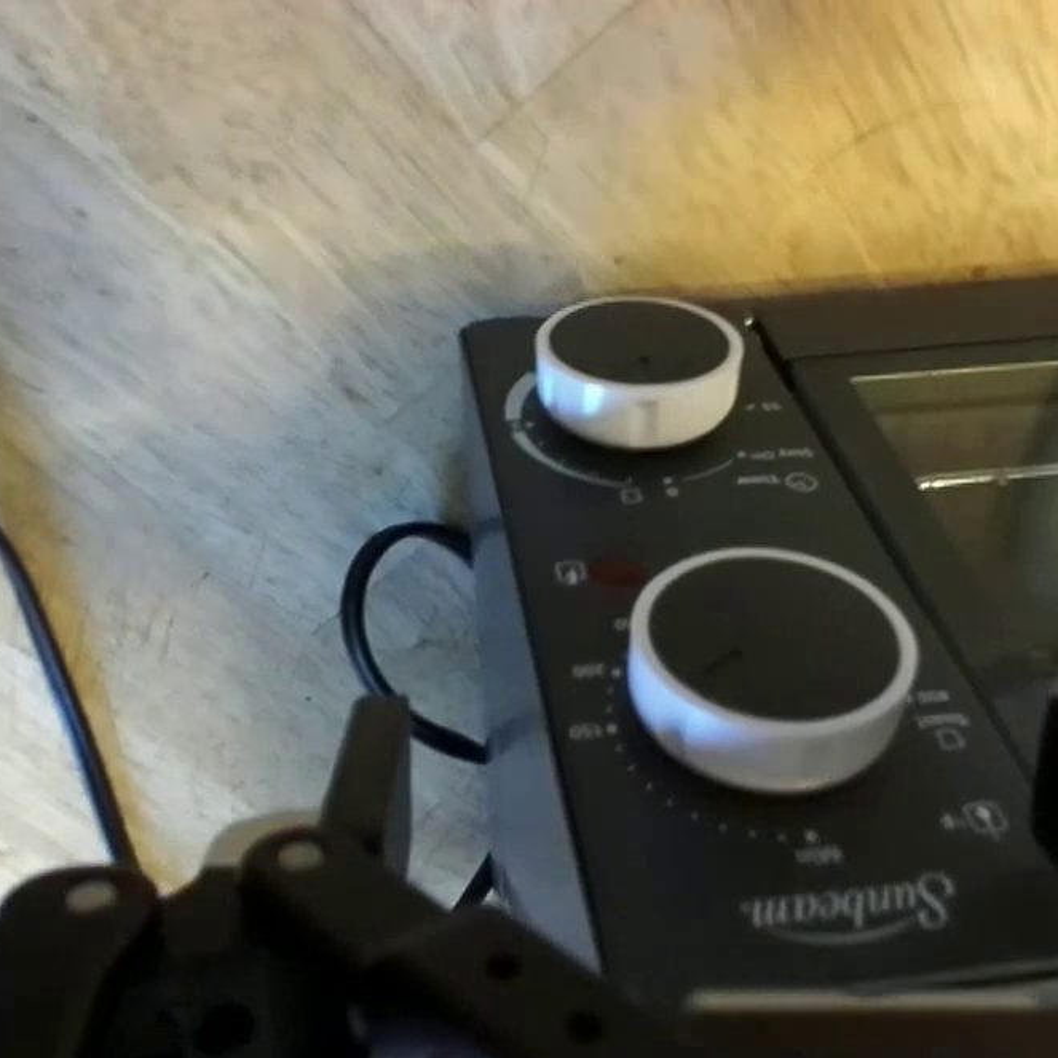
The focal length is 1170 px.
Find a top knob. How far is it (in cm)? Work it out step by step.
Position in the image: (637, 356)
Endpoints: (536, 373), (739, 373)
Apparent size = 739 - 536 = 203 px
Physical size ≈ 4.1 cm
Depth = focal length × physical size / apparent size = 1170 × 4.1 / 203 = 23.6 cm
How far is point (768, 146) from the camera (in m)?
0.29
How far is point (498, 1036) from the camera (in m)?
0.08
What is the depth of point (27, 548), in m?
0.33
